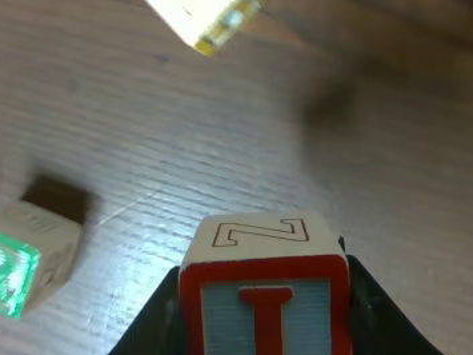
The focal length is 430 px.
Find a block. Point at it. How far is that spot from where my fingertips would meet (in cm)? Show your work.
Where the fingertips would meet: at (252, 301), depth: about 9.5 cm
Block: at (264, 270), depth: about 7.6 cm
Forward = object depth - fingertip depth = 7.6 - 9.5 = -1.9 cm
Right of the fingertips: about 0.2 cm
Down from the fingertips: about -1.2 cm
Distance = sqrt(forward^2 + right^2 + down^2) = sqrt((-1.9)^2 + 0.2^2 + (-1.2)^2) = 2.3 cm
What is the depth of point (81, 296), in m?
0.179
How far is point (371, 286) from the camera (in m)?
0.079
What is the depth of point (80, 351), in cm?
18.2
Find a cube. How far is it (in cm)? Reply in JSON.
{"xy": [19, 239], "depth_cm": 14.9}
